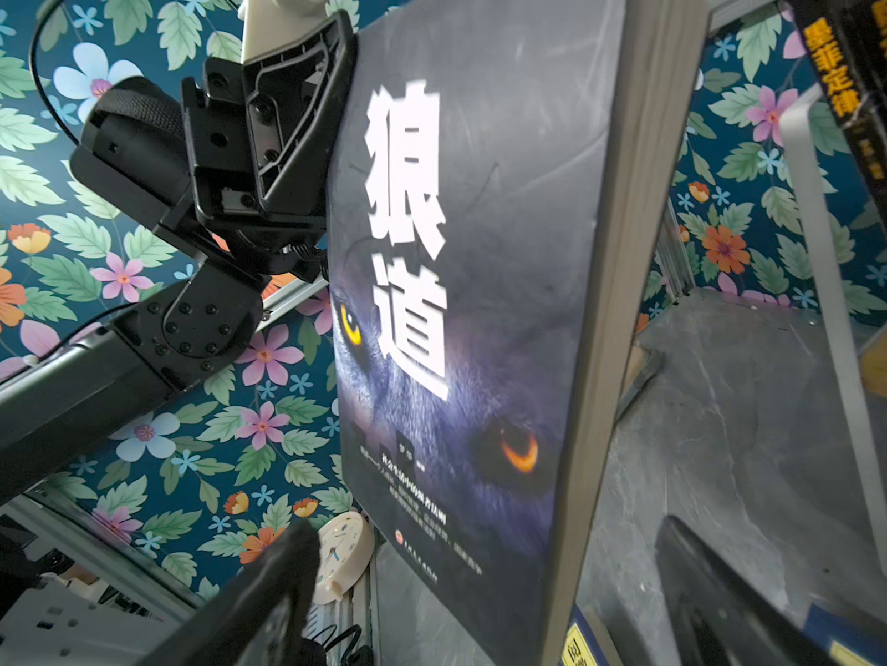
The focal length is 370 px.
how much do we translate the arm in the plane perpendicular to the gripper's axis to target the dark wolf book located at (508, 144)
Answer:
right 0.8 centimetres and up 8.2 centimetres
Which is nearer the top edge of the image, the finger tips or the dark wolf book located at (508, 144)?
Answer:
the dark wolf book located at (508, 144)
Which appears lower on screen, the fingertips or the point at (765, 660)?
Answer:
the point at (765, 660)
